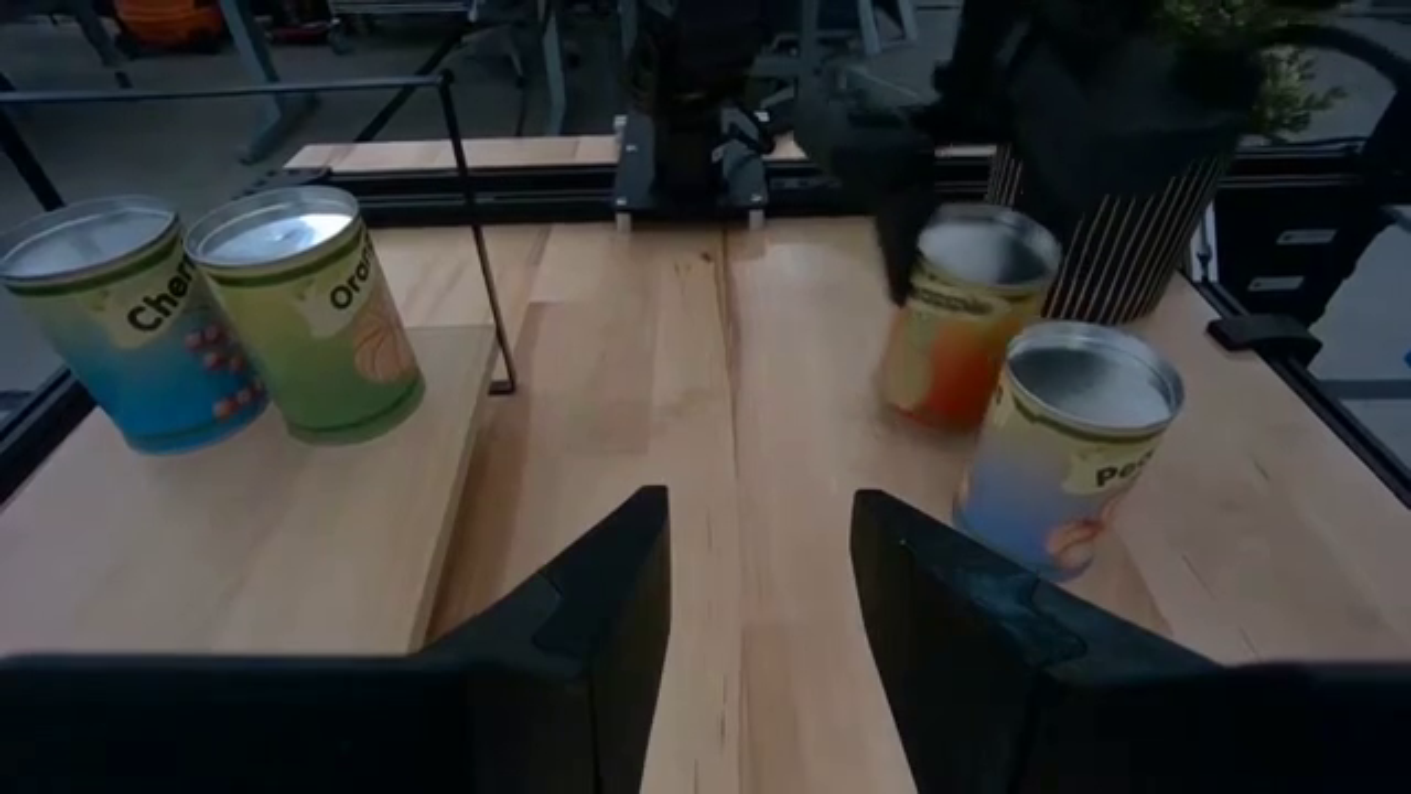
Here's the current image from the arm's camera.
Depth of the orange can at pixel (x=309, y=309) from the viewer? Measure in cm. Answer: 28.6cm
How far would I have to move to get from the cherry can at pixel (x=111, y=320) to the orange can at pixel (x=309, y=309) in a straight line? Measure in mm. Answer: 79mm
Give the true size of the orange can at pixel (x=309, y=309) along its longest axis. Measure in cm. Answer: 10.6cm
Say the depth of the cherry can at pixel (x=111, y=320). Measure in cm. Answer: 28.3cm
